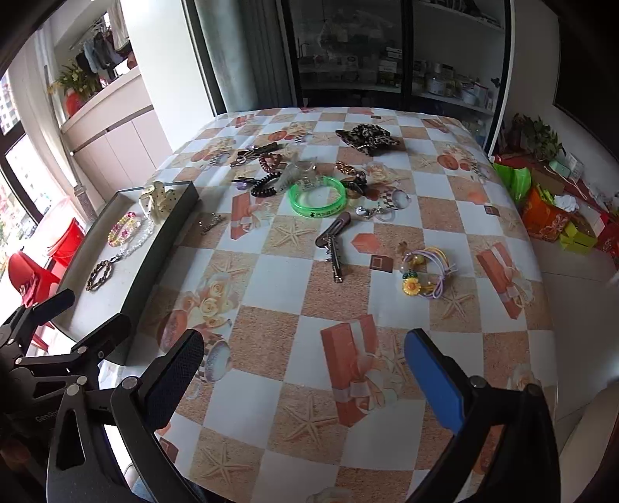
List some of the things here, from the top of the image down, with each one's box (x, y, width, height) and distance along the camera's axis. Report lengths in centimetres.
1. black patterned scrunchie: [335, 124, 64, 32], 36.3 cm
2. black beaded bracelet: [250, 171, 31, 27], 34.2 cm
3. black hair clip: [342, 171, 25, 25], 30.6 cm
4. green bracelet: [288, 176, 58, 42], 29.1 cm

